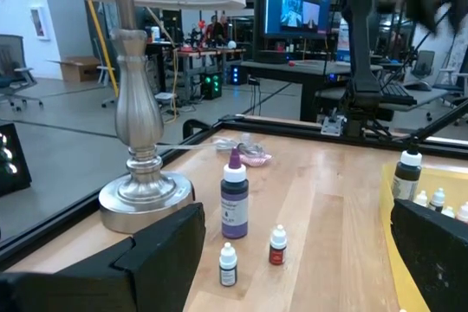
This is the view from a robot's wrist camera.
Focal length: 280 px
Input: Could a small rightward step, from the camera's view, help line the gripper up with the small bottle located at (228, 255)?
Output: no
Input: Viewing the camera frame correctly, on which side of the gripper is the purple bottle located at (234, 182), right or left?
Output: left
